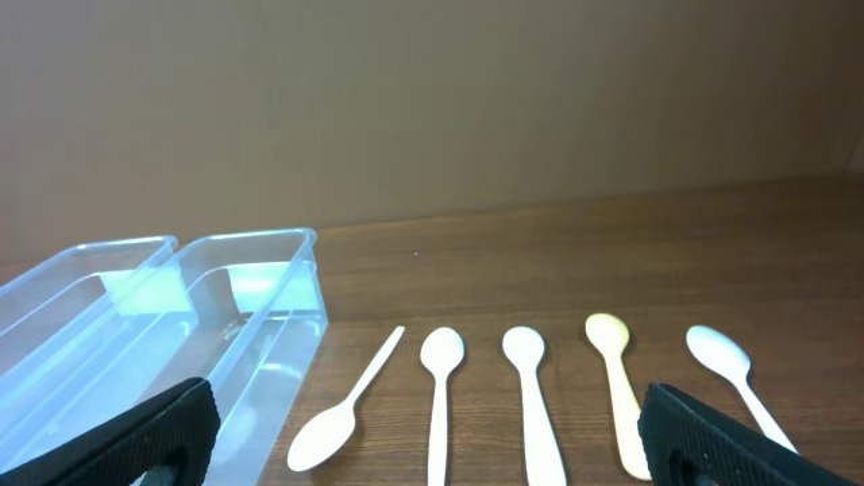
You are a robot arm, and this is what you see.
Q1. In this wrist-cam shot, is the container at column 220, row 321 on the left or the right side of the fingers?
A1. Left.

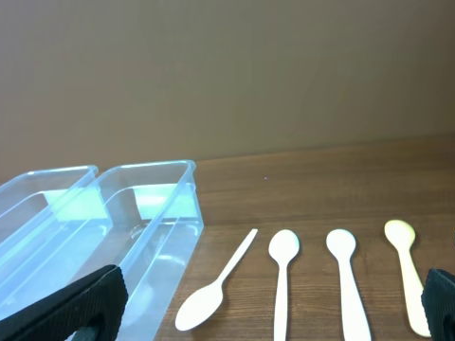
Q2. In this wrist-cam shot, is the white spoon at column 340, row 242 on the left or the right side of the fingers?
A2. Right.

